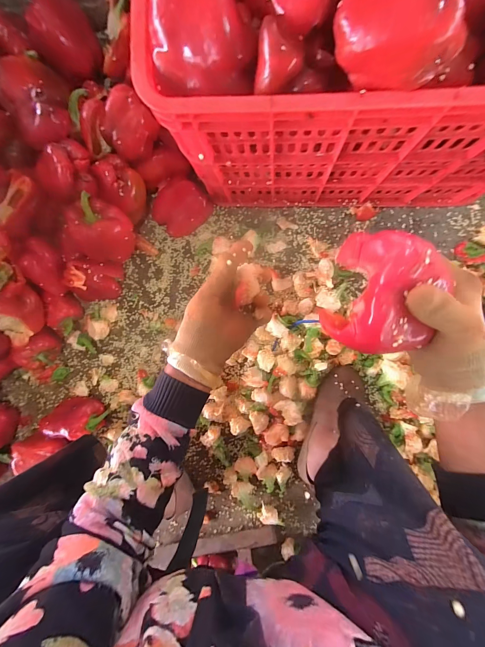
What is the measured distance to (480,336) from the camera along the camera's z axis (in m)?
0.218

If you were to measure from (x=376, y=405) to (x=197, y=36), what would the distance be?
1.998 ft

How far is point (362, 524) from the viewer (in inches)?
8.76

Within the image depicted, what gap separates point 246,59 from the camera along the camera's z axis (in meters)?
0.262

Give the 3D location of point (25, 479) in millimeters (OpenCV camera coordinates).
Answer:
(-287, 207, 359)

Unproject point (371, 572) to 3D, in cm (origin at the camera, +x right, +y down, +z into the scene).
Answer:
(8.8, 17.0, 18.5)

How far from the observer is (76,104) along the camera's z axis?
18.41 inches

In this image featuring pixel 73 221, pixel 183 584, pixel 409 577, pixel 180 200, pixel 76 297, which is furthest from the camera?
pixel 76 297

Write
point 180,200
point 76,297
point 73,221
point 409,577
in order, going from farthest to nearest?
1. point 76,297
2. point 180,200
3. point 73,221
4. point 409,577

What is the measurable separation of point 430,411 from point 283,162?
0.362 metres

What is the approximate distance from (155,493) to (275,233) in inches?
18.49

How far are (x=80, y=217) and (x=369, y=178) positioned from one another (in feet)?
1.592

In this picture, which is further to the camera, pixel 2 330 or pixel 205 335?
pixel 2 330

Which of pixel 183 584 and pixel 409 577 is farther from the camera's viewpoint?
pixel 183 584

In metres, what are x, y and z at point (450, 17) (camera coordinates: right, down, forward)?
(0.153, -0.225, 0.200)

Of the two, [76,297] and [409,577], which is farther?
[76,297]

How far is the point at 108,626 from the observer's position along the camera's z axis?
19.2 cm

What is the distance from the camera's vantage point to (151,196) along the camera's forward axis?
56.0cm

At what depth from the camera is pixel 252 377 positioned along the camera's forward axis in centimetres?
54.2

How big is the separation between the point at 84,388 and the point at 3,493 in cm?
29.6

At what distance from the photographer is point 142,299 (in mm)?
593

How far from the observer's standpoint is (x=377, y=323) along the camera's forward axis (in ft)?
0.728

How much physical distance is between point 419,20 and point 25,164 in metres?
0.647
